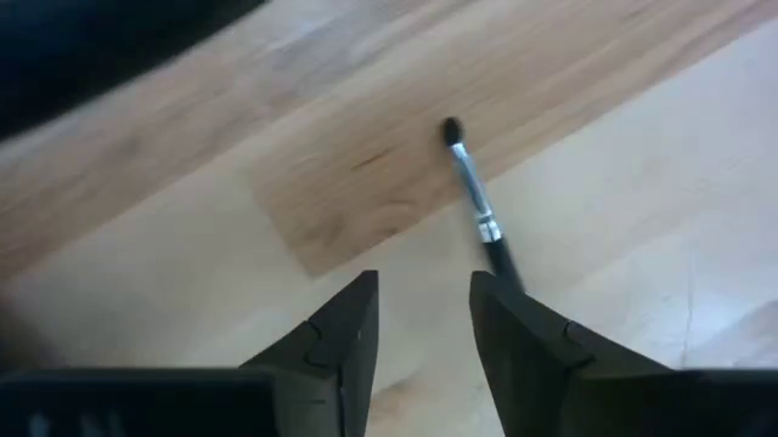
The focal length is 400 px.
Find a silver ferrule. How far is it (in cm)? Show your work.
Position in the image: (490, 231)
Endpoints: (460, 142), (492, 240)
Apparent size = sqrt((492 - 460)^2 + (240 - 142)^2) = 103 px
Actual size ≈ 3.1 cm
Distance from the camera = focal length * actual size / apparent size = 400 * 3.1 / 103 = 12.0 cm
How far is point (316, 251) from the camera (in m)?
0.113
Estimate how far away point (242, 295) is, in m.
0.114
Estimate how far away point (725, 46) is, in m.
0.109
